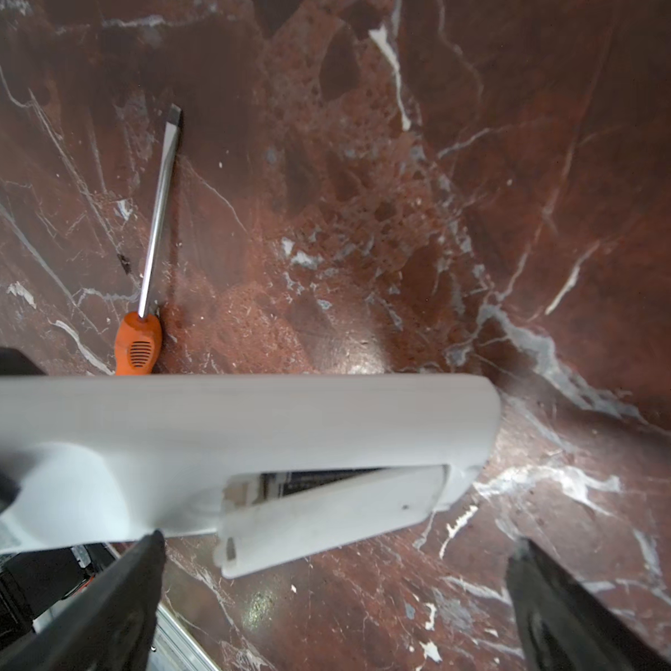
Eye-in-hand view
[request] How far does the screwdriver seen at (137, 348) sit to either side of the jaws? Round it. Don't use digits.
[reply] Ten centimetres to the left
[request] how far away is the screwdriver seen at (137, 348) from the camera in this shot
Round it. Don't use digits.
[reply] Twenty centimetres
